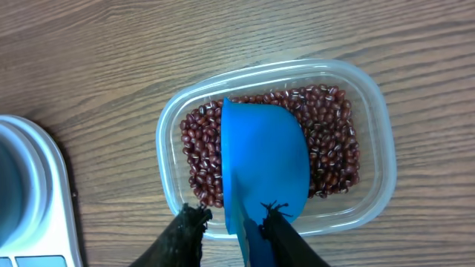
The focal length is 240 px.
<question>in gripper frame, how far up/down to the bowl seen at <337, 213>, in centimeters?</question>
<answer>Go 4.7 centimeters down.</answer>
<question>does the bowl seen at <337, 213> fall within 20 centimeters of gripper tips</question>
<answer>Yes</answer>
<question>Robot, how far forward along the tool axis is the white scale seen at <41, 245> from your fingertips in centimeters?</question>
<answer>About 11.4 centimeters along the axis.</answer>
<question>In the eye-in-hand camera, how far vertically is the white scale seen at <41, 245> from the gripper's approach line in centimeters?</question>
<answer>Move 15.3 centimeters down.</answer>
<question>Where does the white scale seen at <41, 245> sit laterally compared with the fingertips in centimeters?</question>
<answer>Probably 21.4 centimeters to the left.</answer>
